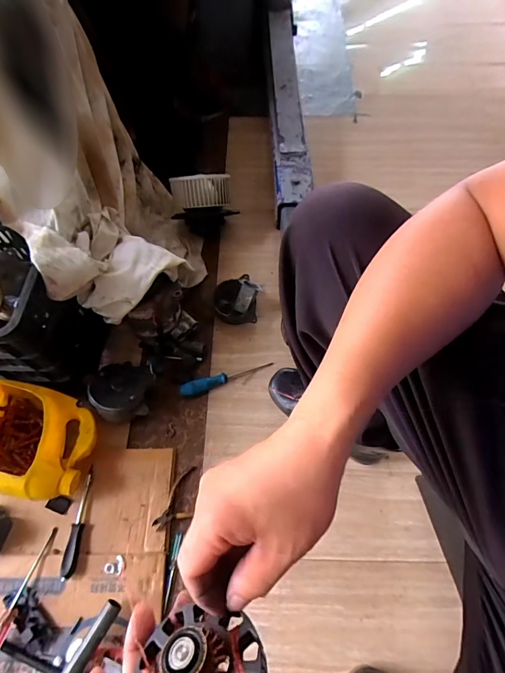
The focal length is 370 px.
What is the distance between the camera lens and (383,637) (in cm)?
58.6

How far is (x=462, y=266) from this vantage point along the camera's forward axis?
0.26m

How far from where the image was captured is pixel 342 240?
347mm

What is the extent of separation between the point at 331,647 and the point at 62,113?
98.1cm

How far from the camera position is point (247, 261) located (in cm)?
92.5

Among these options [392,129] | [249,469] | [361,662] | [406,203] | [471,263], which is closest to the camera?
[249,469]

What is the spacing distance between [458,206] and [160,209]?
0.81 metres

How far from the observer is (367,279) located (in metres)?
0.29

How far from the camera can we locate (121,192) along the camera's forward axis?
790 millimetres

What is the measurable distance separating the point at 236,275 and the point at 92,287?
13.96 inches

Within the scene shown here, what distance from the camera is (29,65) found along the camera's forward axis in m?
0.58

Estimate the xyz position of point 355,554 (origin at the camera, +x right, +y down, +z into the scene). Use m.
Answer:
(0.175, 0.373, 0.636)

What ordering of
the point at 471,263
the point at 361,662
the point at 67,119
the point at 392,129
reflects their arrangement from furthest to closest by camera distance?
the point at 392,129 → the point at 67,119 → the point at 361,662 → the point at 471,263

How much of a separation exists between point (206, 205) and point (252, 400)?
1.446ft

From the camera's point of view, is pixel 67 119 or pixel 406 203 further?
pixel 406 203

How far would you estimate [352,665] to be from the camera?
22.42 inches

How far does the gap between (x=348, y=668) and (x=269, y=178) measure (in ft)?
3.60

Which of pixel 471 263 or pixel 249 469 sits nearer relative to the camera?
pixel 249 469

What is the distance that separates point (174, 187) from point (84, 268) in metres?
0.35

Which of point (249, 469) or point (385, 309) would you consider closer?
point (249, 469)

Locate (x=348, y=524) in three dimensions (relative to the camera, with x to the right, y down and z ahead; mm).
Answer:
(170, 335, 662)

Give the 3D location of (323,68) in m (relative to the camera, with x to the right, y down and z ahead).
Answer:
(0.236, -0.890, 1.236)

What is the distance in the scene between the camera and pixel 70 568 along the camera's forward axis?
603 mm
